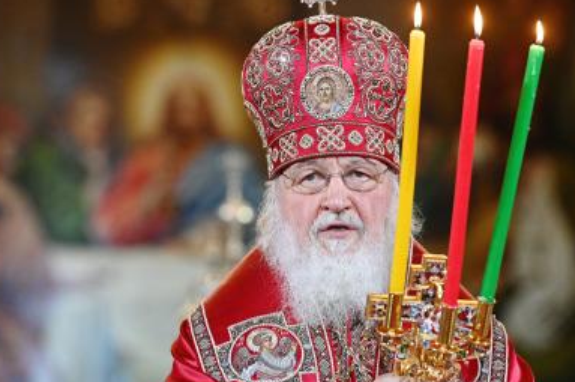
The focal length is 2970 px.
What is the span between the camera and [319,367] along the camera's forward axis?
586 cm

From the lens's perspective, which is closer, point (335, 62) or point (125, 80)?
point (335, 62)

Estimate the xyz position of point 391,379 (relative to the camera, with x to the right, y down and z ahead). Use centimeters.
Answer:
(17, 31, 485)

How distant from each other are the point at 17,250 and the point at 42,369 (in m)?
0.82

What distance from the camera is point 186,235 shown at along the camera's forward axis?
20.3 m

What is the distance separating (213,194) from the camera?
67.3 feet

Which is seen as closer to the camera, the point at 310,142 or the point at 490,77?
the point at 310,142

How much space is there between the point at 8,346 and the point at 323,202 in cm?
1443

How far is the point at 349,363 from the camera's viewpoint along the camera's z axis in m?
5.92

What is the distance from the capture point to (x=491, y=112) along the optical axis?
1975cm

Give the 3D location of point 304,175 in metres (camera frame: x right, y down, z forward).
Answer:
(0.03, -0.03, 5.79)

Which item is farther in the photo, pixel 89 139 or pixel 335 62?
pixel 89 139

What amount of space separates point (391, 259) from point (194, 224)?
14.5 meters

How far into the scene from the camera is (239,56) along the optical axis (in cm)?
2052

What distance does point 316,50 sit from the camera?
5986mm

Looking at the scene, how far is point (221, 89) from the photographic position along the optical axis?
68.0 feet

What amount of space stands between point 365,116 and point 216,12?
14580 mm

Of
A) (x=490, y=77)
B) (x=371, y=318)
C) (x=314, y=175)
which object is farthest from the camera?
(x=490, y=77)

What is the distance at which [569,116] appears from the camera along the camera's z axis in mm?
19758

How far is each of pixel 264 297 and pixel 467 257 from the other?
13.9 meters

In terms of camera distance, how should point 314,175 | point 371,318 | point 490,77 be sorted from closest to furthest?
point 371,318 < point 314,175 < point 490,77

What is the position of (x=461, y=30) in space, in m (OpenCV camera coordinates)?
(1.13, -1.04, 19.28)

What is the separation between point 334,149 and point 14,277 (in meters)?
14.5
